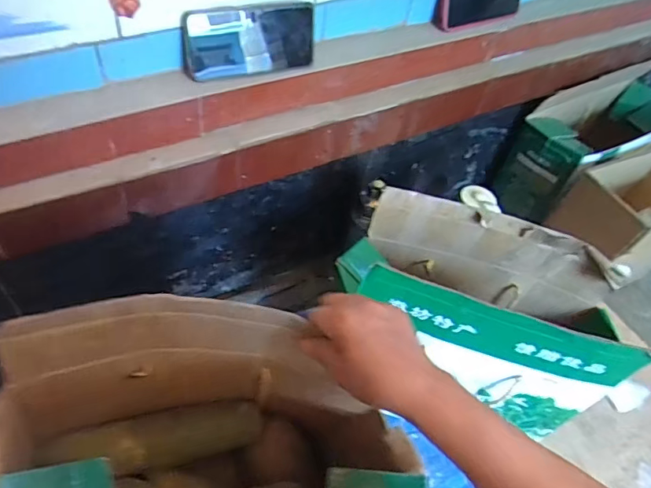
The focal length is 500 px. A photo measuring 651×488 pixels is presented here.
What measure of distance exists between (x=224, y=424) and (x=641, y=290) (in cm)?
88.1

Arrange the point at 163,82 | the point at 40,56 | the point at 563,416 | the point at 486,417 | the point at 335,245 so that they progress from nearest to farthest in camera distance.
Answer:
1. the point at 486,417
2. the point at 40,56
3. the point at 163,82
4. the point at 563,416
5. the point at 335,245

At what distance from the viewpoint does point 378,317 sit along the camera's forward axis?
397 mm

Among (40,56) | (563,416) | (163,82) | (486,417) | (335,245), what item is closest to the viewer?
(486,417)

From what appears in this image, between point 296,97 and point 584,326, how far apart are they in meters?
0.508

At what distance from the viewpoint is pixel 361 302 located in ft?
1.322

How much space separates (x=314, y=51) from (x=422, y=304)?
34.3 cm

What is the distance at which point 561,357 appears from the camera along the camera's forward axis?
0.611 m

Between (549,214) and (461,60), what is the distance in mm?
375

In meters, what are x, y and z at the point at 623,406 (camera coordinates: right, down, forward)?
(0.511, 0.280, 0.895)

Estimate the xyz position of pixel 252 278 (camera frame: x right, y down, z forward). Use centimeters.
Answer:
(-13.7, 6.5, 91.9)

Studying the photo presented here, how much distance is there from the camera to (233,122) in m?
0.626

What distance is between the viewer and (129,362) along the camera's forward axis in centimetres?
45.2

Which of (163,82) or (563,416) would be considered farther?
(563,416)

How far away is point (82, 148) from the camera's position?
0.534 m

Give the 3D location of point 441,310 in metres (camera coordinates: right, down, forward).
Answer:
(0.137, 0.080, 0.603)

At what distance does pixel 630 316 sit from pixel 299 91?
0.786 meters

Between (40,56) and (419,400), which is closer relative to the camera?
(419,400)

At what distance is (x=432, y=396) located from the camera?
13.66 inches

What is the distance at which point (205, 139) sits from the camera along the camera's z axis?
2.008ft

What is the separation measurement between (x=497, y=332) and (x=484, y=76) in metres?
0.394

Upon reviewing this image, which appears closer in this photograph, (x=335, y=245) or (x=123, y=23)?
(x=123, y=23)

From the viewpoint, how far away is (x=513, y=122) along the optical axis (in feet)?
3.012
